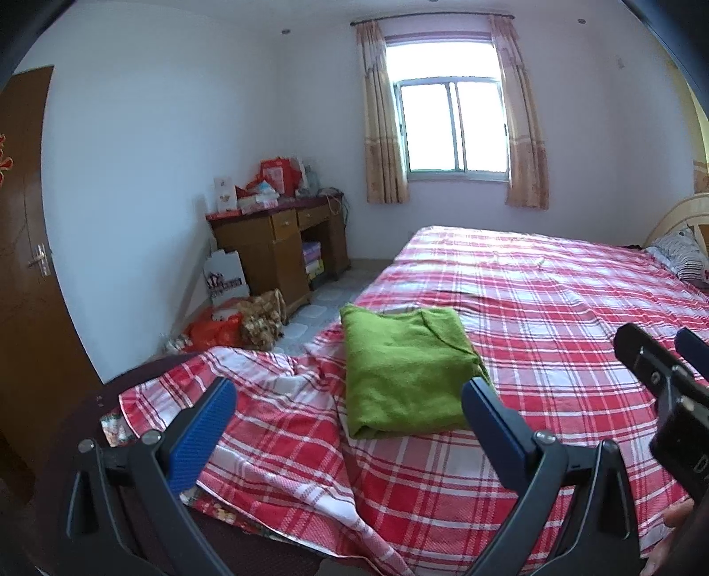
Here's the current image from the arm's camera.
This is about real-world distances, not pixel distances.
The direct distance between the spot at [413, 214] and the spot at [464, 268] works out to 1.66 m.
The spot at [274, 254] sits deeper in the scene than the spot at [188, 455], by 1.60 m.
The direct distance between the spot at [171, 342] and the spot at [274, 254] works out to 0.88 m.
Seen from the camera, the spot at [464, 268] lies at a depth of 0.83 m.
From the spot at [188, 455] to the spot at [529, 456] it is 0.11 m.
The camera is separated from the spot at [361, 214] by 2.50 m.
